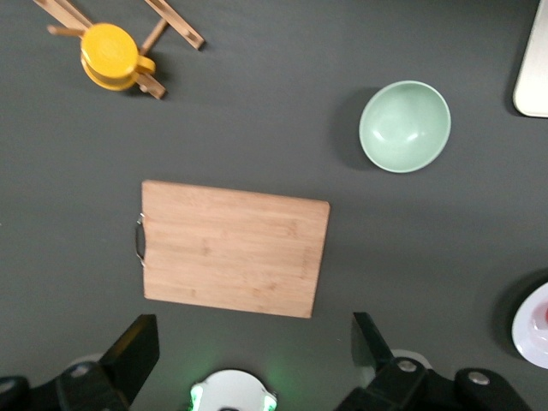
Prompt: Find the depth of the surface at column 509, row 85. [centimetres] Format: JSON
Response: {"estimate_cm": 52.3}

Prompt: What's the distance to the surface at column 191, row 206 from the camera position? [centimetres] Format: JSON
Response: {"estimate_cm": 59.0}

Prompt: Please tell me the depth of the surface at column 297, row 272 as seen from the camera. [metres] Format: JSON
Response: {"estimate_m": 0.622}

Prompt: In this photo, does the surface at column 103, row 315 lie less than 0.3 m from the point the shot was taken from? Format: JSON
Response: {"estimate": false}

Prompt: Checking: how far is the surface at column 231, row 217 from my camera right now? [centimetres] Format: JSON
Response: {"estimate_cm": 59.2}

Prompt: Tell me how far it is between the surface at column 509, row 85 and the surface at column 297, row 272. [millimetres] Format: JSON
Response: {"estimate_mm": 469}

